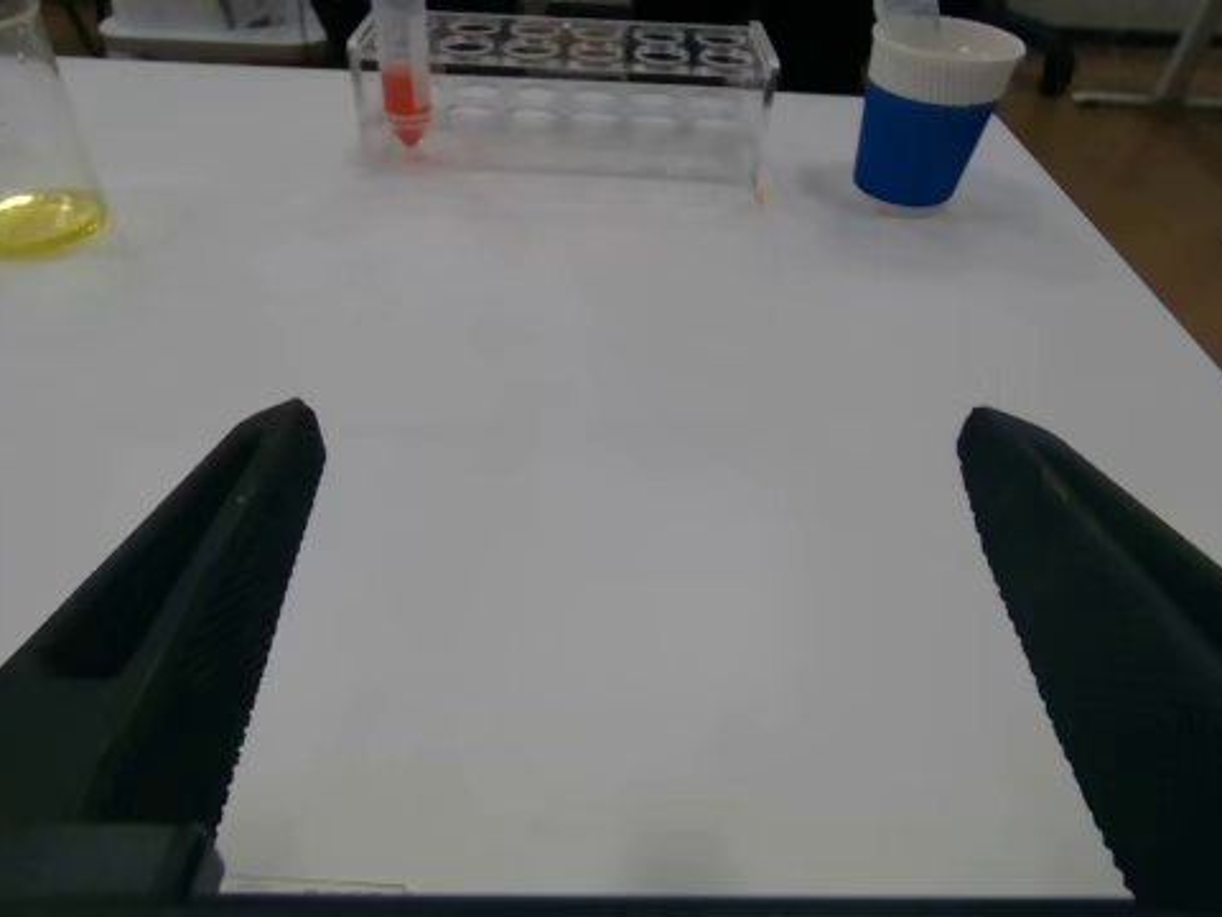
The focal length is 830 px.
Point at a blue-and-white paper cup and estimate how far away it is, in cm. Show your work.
Location: (938, 67)
Opposite edges: (866, 103), (985, 120)
Size in the image = √((985 − 866)² + (120 − 103)²) = 120 px
Real size ≈ 6.3 cm
Depth = focal length × real size / size in the image = 830 × 6.3 / 120 = 43.6 cm
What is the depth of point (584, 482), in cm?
31.7
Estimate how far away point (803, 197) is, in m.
0.498
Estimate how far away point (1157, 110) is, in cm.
263.2
